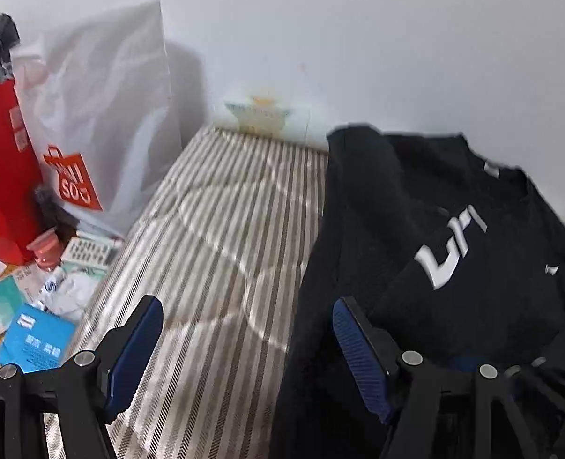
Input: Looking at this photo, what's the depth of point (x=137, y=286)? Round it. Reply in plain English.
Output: The depth is 18 cm.
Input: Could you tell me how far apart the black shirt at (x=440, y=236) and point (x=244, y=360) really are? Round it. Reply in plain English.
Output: Roughly 18 cm.
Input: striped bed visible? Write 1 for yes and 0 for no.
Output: 1
